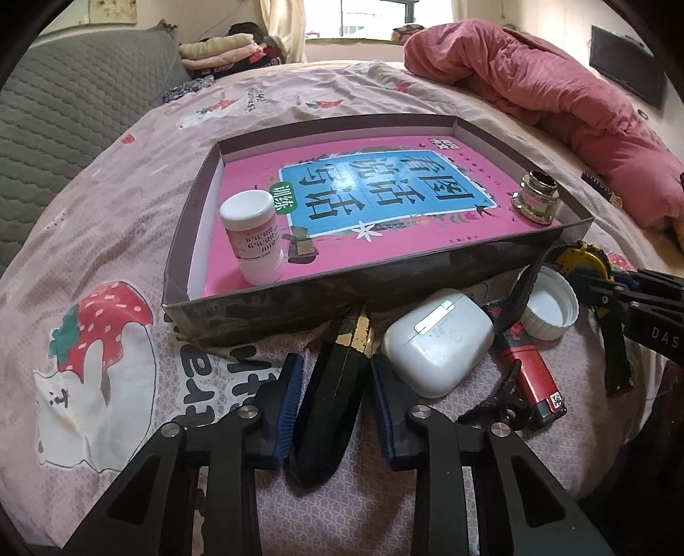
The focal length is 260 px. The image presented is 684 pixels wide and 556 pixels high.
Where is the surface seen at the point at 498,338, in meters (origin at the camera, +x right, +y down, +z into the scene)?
(0.087, 0.024, 0.122)

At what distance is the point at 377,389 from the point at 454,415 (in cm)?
4.6

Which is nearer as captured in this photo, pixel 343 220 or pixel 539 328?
pixel 539 328

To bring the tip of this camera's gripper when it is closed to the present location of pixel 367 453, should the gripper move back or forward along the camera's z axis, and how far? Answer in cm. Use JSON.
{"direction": "back", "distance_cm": 3.5}

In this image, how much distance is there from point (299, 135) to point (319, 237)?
168mm

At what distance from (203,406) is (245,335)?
41 millimetres

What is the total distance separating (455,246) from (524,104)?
737 millimetres

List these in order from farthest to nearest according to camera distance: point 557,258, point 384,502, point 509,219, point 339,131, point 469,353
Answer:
point 339,131
point 509,219
point 557,258
point 469,353
point 384,502

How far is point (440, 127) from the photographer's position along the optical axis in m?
0.273

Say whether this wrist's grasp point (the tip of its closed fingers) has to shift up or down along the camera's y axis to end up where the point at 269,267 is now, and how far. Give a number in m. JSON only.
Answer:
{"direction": "up", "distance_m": 0.048}

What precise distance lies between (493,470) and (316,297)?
0.095m

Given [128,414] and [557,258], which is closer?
[128,414]

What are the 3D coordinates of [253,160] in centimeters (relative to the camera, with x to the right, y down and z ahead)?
(-8.9, -14.1, 24.5)

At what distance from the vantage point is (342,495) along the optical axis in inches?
3.33

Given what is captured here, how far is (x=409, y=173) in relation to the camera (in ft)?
0.698

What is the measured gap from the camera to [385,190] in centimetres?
19.3

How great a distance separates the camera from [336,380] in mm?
102

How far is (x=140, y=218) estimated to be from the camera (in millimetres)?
192

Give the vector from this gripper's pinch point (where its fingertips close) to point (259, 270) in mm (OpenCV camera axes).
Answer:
(-40, -46, 1)

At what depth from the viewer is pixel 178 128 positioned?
0.388 meters

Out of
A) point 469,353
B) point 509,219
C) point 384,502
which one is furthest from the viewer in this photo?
point 509,219

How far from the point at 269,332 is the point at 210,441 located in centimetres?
6.8

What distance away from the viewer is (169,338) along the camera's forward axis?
0.384 ft

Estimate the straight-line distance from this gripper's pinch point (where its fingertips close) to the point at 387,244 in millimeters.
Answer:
76

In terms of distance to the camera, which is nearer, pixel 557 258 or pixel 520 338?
pixel 520 338

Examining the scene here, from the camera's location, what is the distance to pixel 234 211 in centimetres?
11.0

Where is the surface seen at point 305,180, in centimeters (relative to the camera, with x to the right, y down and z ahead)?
(-2.7, -9.7, 21.1)
